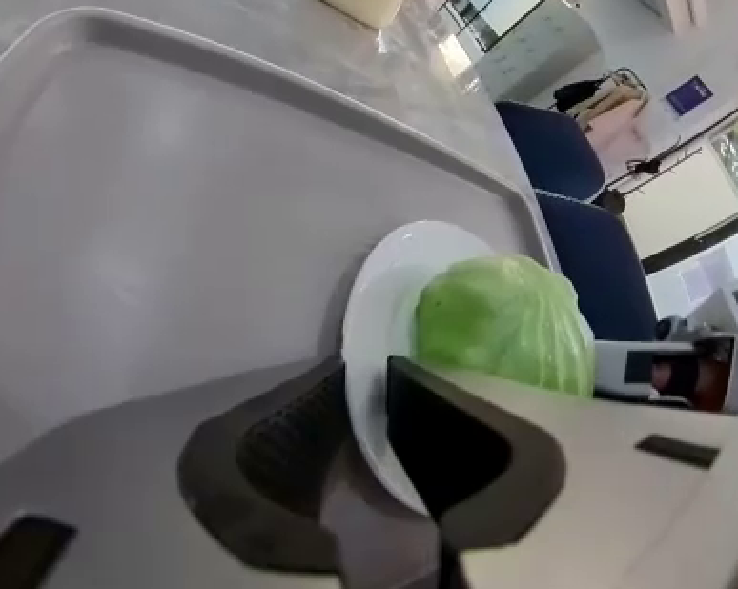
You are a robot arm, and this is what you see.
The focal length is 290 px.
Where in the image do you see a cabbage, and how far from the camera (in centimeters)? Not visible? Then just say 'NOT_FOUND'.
x=504, y=323, 11.5 cm
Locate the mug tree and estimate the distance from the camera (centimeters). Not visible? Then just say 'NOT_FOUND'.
NOT_FOUND
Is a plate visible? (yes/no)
yes
